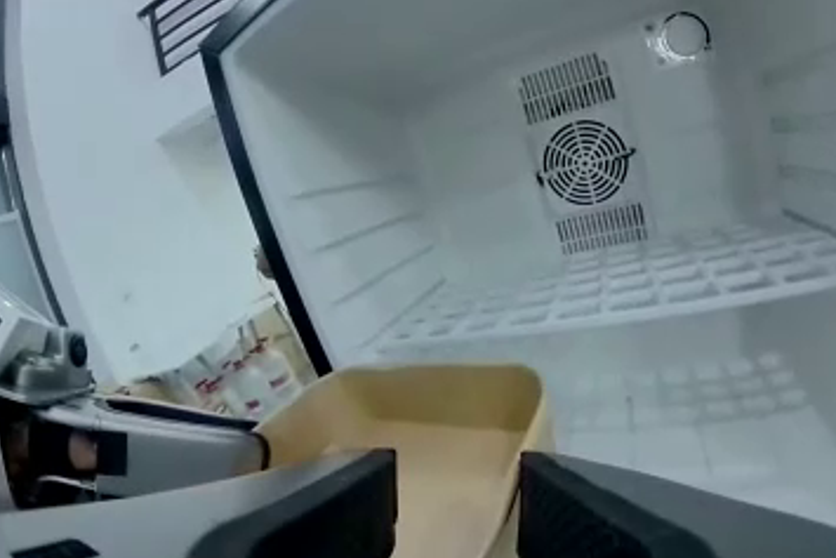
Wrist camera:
In the depth comparison of the round fan grille seen at (585, 161) and the tan container, the closer one is the tan container.
The width across the round fan grille seen at (585, 161) works out to 80 millimetres.
